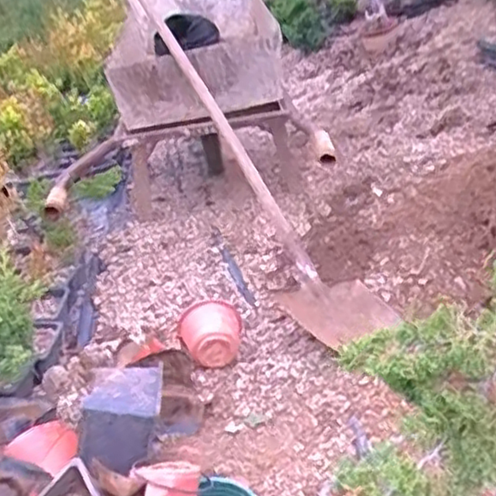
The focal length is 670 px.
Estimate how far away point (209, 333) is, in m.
1.368
